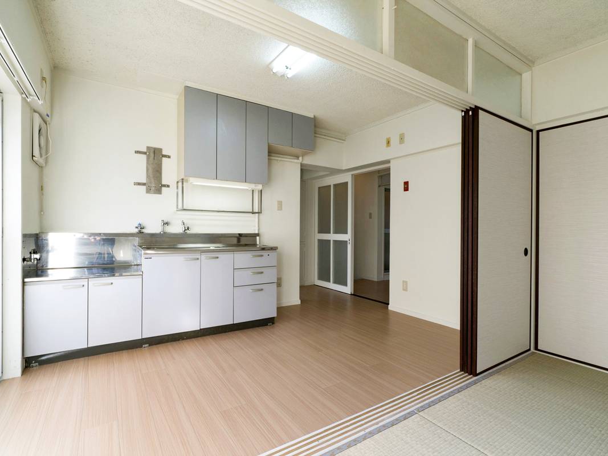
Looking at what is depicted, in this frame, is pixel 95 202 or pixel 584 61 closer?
pixel 584 61

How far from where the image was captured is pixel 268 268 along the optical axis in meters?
3.65

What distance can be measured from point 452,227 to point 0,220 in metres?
4.05

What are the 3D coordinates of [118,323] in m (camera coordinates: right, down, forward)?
(-1.62, 0.84, 2.82)

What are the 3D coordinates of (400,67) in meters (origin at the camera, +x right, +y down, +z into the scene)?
(0.59, -0.98, 1.91)

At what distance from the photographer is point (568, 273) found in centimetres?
268

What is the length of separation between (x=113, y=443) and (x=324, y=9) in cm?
252

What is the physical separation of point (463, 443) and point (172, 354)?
233 centimetres

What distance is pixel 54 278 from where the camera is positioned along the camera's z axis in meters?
2.57

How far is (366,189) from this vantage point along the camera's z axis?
6763 millimetres

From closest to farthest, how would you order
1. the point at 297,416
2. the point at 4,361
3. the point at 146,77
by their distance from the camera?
1. the point at 297,416
2. the point at 4,361
3. the point at 146,77

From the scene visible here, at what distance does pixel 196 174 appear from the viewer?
10.9 feet

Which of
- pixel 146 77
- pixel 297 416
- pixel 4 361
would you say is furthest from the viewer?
pixel 146 77

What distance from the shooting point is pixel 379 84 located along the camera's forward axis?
3226 mm

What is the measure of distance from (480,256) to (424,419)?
1.26m

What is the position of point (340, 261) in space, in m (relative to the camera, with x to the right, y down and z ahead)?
(0.65, 0.60, 5.56)

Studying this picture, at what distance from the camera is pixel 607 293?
8.04 feet

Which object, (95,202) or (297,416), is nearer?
(297,416)

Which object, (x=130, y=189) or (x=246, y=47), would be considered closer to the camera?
(x=246, y=47)

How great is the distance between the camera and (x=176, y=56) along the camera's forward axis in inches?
108

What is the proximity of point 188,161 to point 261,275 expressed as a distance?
1.44 metres

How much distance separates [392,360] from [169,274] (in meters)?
2.21

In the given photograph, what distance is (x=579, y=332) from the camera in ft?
8.55
